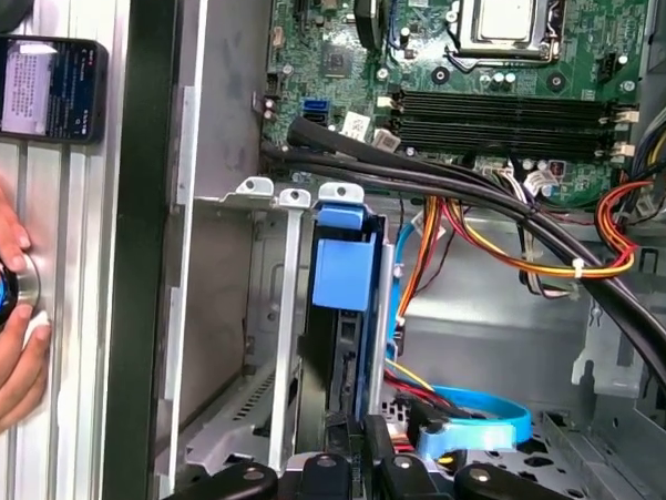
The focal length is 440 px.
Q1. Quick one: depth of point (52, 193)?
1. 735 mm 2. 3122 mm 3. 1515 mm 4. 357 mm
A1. 4. 357 mm

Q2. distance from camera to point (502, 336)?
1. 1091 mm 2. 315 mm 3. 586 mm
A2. 2. 315 mm

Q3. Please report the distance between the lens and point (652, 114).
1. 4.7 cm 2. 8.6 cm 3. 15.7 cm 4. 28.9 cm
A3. 4. 28.9 cm

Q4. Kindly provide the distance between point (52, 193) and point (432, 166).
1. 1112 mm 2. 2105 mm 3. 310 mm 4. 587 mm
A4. 3. 310 mm

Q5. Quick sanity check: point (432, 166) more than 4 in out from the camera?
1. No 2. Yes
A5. 2. Yes

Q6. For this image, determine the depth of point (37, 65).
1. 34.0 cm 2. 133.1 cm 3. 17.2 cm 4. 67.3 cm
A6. 1. 34.0 cm

